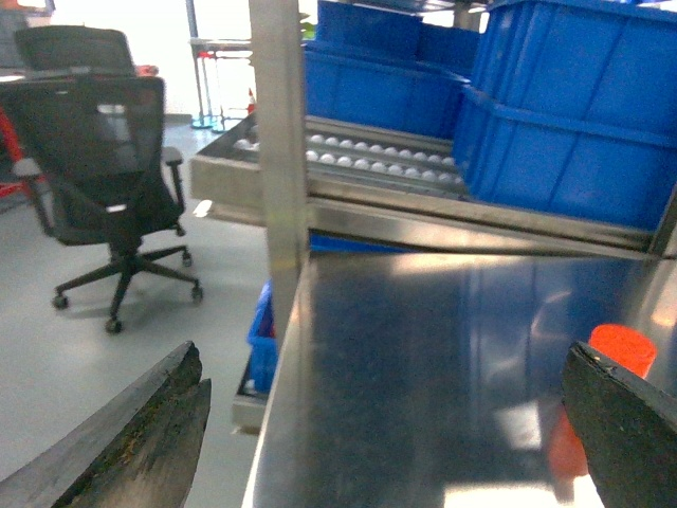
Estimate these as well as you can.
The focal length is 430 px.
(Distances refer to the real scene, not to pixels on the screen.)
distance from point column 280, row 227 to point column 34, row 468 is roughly 613 mm
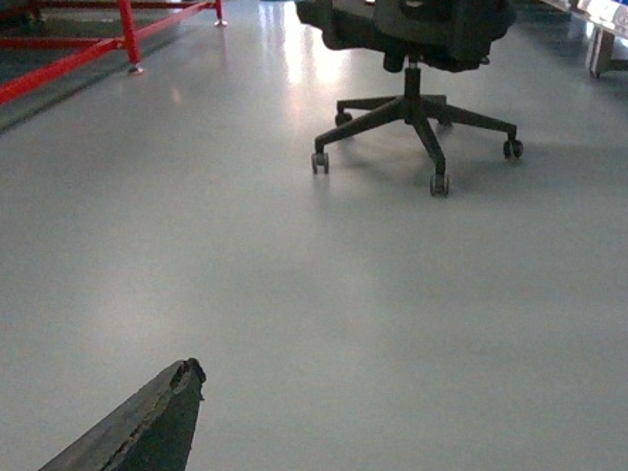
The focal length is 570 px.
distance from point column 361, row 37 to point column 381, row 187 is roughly 399 mm
